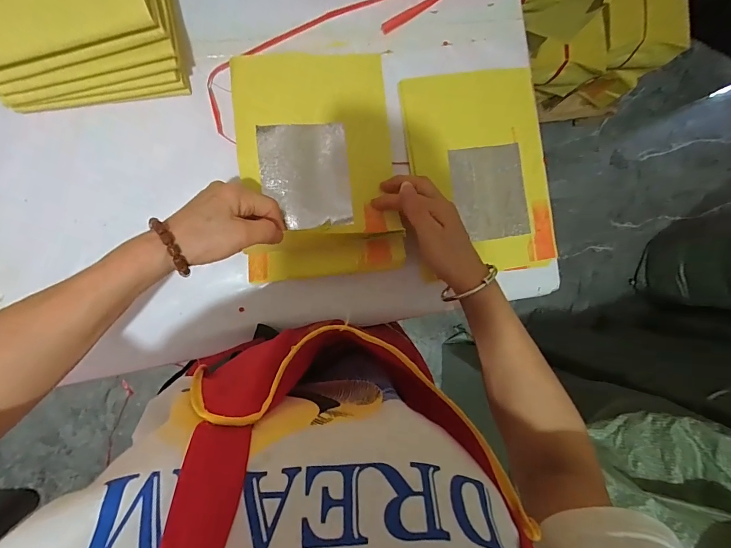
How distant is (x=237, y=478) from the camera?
15.7 centimetres

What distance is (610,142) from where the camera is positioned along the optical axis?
1.468 metres

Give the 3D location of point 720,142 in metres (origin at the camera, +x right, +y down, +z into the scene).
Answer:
(1.443, -0.535, 1.551)

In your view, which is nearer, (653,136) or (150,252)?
(150,252)

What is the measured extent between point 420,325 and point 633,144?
111.1 cm

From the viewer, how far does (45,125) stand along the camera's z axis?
37.2cm

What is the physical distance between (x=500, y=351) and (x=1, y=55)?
1.596ft

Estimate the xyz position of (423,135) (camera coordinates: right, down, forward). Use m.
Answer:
(0.066, -0.157, 0.433)

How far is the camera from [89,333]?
0.911 feet

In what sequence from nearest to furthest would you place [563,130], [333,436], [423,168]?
1. [333,436]
2. [423,168]
3. [563,130]

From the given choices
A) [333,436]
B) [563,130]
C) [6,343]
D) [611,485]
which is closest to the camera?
[333,436]

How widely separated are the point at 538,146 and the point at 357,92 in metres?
0.220

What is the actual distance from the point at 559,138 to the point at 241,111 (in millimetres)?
1461

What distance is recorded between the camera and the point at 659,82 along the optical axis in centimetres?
153.9

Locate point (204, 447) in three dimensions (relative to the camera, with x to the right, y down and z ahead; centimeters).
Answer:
(-6.9, 7.4, 16.4)

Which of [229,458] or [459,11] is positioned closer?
[229,458]

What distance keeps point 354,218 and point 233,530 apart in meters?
0.295

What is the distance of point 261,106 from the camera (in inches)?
15.43

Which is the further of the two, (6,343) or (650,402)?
(650,402)

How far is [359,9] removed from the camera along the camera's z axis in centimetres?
42.1

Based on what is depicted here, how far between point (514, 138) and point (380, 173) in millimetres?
169

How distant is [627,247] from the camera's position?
1481 millimetres

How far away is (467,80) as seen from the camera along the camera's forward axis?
43.6cm
